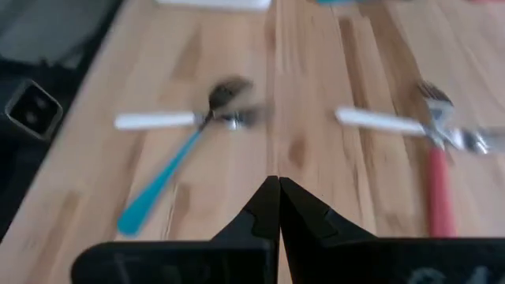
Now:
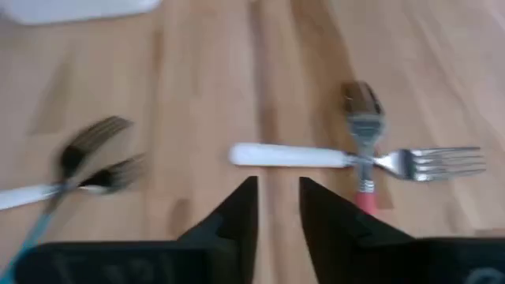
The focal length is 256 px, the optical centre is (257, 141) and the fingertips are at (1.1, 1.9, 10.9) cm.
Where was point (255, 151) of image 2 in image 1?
[354, 116]
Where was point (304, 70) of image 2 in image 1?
[384, 68]
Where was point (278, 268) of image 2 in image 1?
[374, 194]
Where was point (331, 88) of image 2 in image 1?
[405, 83]
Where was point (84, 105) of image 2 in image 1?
[215, 64]
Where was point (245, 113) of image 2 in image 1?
[343, 90]
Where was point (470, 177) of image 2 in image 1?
out of view
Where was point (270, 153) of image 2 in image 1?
[367, 116]
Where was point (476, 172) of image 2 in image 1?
out of view
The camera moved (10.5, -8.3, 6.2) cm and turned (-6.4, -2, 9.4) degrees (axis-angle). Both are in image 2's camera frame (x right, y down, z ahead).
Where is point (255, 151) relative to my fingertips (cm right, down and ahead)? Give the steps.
Match in image 1: (354, 116)
Lens distortion: small
Without the rotation = (354, 116) rotated by (6.4, 2, -9.4) degrees = (359, 69)
Parallax in x = 359 - 255 = 104 px
Pixels from centre = 359 - 257 = 102 px
Depth = (focal length × move right - pixels from centre × move ahead) / parallax = (256 × 10.5 - 102 × 6.2) / 104 = (2688 - 632.4) / 104 = 2055.6 / 104 = 19.8 cm
Right of the camera = (x - centre x) × depth / focal length = (255 - 257) × 19.8 / 256 = -0.2 cm
Down from the camera = (y - centre y) × depth / focal length = (151 - 141) × 19.8 / 256 = 0.8 cm
From the fingertips = (right, down, depth) - fingertips = (-0.2, 0.8, 19.8) - (1.1, 1.9, 10.9) = (-1.3, -1.1, 8.9) cm
Would the fingertips close on that exact spot? no
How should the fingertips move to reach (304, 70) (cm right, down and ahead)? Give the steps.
Match in image 1: (384, 68)
Lens distortion: small
Without the rotation = (384, 68) rotated by (6.4, 2, -9.4) degrees = (384, 12)
Parallax in x = 384 - 304 = 80 px
Pixels from centre = 384 - 257 = 127 px
Depth = (focal length × move right - pixels from centre × move ahead) / parallax = (256 × 10.5 - 127 × 6.2) / 80 = (2688 - 787.4) / 80 = 1900.6 / 80 = 23.8 cm
Right of the camera = (x - centre x) × depth / focal length = (304 - 257) × 23.8 / 256 = 4.4 cm
Down from the camera = (y - centre y) × depth / focal length = (70 - 141) × 23.8 / 256 = -6.6 cm
From the fingertips = (right, down, depth) - fingertips = (4.4, -6.6, 23.8) - (1.1, 1.9, 10.9) = (3.3, -8.5, 12.9) cm
Would the fingertips close on that exact spot? no
